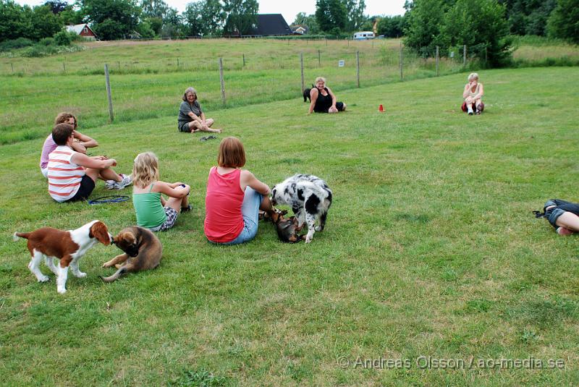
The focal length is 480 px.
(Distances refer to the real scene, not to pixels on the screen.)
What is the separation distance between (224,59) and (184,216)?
40.8 meters

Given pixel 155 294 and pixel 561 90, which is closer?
pixel 155 294

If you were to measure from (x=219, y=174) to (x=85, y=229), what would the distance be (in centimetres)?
154

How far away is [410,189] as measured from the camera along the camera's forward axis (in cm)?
695

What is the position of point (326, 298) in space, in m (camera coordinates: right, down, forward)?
(0.31, 0.88, 4.00)

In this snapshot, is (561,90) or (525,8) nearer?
(561,90)

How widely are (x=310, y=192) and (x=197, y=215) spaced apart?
6.14ft

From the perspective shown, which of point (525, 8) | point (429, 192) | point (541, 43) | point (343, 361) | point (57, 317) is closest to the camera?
point (343, 361)

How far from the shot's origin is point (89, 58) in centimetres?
4725

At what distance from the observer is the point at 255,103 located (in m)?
18.6

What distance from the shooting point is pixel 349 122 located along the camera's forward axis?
13.0 m

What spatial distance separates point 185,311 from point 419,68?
100 ft

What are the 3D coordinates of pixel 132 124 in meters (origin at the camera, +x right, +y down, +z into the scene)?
(-4.85, -2.12, 14.75)

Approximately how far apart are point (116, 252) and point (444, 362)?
3545mm

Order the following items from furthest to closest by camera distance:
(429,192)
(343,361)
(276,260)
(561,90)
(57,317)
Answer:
(561,90) > (429,192) > (276,260) > (57,317) > (343,361)

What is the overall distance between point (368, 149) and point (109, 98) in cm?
947

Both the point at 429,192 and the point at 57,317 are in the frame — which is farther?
the point at 429,192

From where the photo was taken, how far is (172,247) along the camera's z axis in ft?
17.2

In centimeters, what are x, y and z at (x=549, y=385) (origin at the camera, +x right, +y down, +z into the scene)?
(157, 116, 288)

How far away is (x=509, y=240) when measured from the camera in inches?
198

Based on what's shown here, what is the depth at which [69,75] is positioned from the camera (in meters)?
32.6

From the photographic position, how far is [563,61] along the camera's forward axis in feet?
103

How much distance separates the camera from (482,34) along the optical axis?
111 ft
